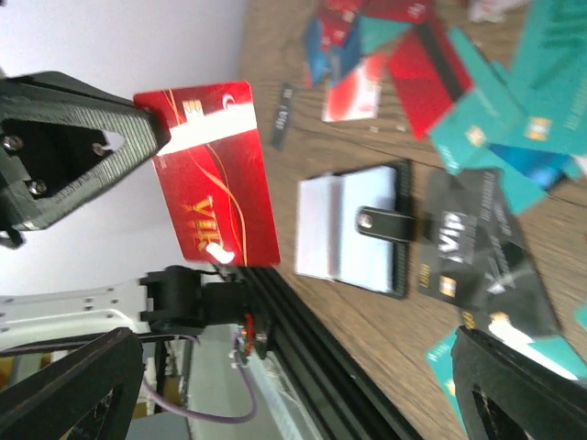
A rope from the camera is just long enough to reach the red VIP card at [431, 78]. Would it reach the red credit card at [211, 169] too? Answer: Yes.
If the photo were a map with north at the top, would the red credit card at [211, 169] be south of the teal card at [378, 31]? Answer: Yes.
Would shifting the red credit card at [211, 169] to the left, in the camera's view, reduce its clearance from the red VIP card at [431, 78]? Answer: No.
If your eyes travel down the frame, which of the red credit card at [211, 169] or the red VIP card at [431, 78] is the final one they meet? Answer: The red credit card.
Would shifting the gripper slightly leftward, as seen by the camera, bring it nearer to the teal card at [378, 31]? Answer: No.
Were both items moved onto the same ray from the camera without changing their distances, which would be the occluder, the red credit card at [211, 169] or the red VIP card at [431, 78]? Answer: The red credit card.
